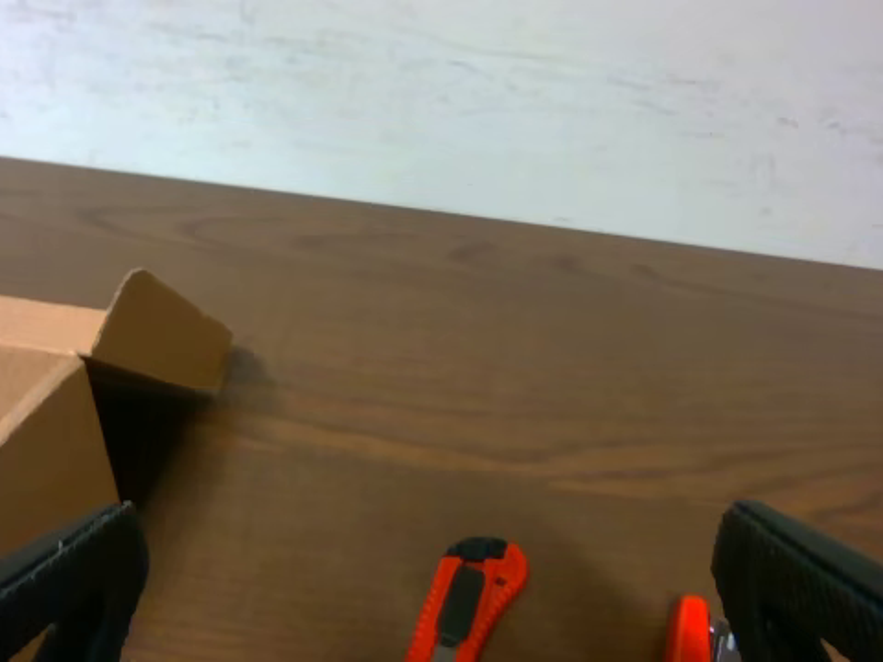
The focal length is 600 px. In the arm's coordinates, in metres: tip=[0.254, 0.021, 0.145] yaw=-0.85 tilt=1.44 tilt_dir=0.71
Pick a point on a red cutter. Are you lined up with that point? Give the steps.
Red cutter: pixel (481, 576)
Where the gripper would land if lowered vertically: below the image
Error right in the image ≈ 0.035 m
Error up in the image ≈ 0.099 m
Image right, in the arm's axes = (cos(yaw), sin(yaw)) = (cos(-0.85), sin(-0.85)) = (0.660, -0.751)
Image up, in the arm's axes = (-sin(yaw), cos(yaw)) = (0.751, 0.660)
Move = error right × image right + error up × image up = 0.035 × (0.660, -0.751) + 0.099 × (0.751, 0.660) = (0.097, 0.039) m
Goal = tip + move = (0.254, 0.021) + (0.097, 0.039) = (0.351, 0.060) m
Length of the move = √(0.097² + 0.039²) = 0.105 m
Lined up (within 0.02 m)? 0.105 ≥ 0.02, so no
